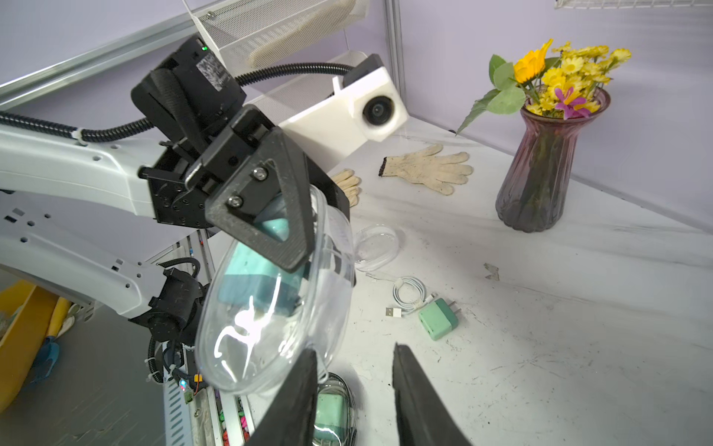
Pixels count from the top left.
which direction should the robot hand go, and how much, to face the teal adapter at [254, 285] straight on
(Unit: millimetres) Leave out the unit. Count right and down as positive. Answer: [-49, -5]
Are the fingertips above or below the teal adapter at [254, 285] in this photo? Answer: below
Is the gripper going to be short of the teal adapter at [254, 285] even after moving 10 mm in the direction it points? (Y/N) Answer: Y
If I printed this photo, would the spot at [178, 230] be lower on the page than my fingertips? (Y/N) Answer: N
